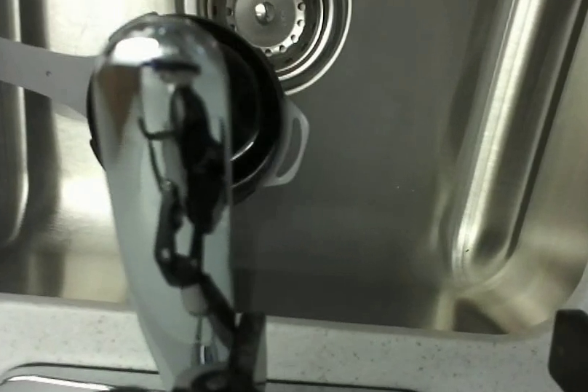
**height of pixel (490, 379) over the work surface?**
Its height is 0 millimeters.

